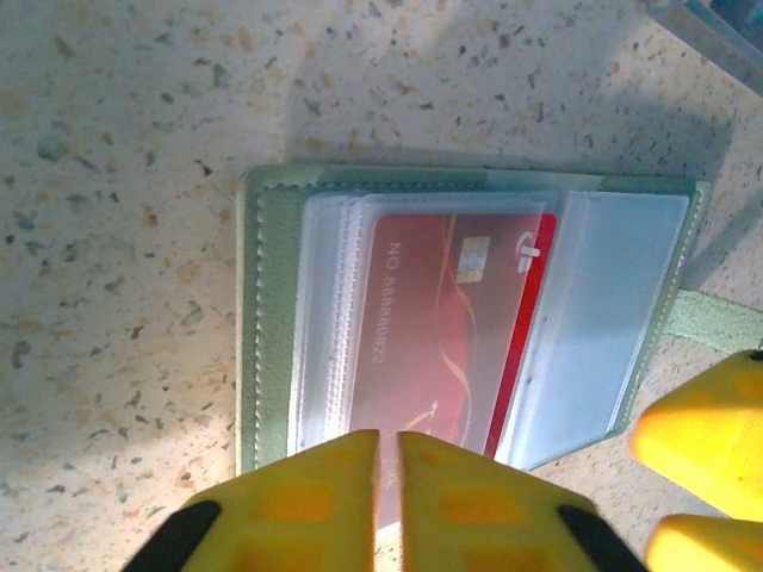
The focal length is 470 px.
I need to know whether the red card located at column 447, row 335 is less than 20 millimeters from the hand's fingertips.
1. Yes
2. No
2. No
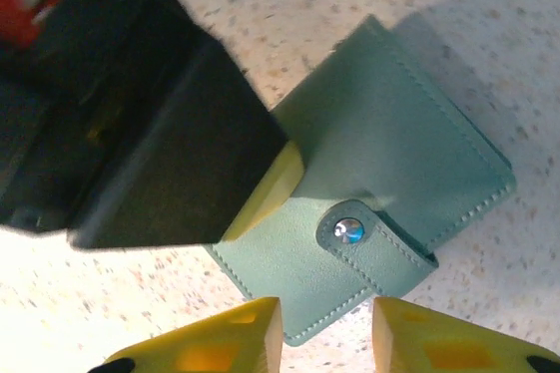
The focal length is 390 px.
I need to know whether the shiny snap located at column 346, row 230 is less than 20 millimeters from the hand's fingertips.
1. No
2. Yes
1. No
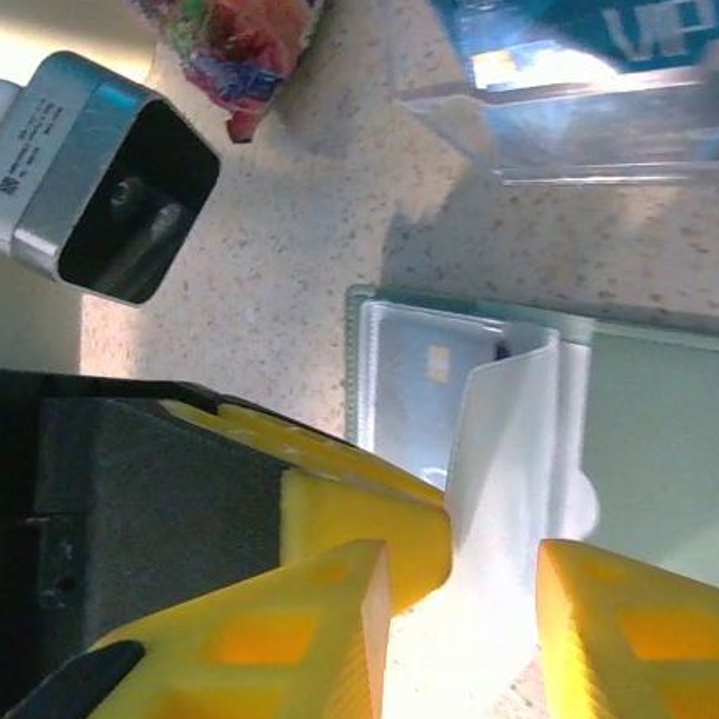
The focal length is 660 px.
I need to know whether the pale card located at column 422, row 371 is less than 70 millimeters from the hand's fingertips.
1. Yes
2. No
2. No
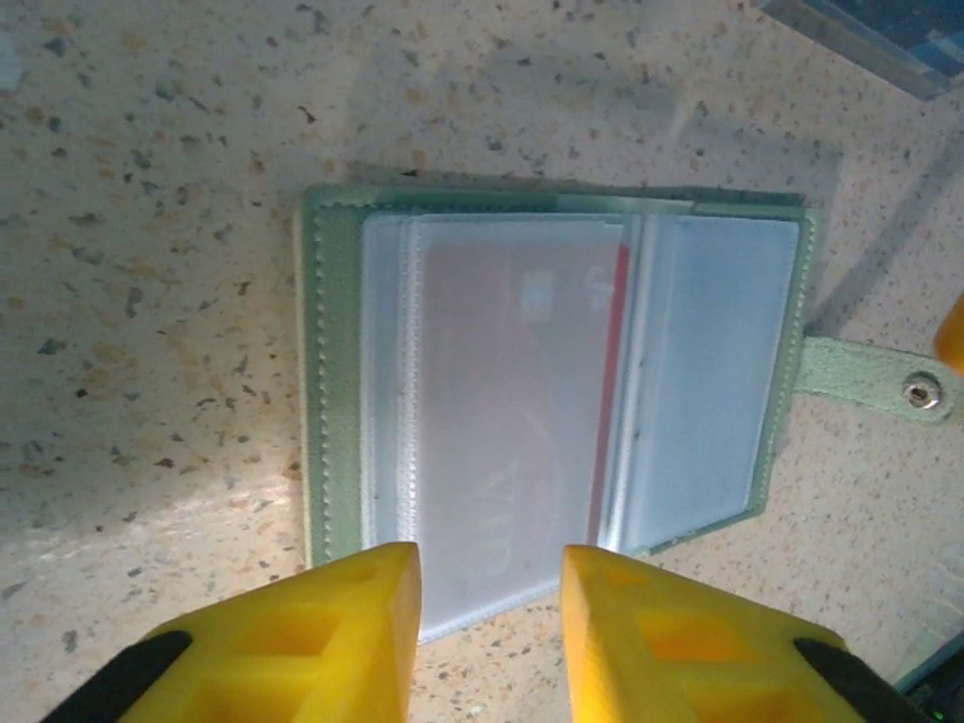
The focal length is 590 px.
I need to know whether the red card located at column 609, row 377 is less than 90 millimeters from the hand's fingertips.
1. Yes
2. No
1. Yes
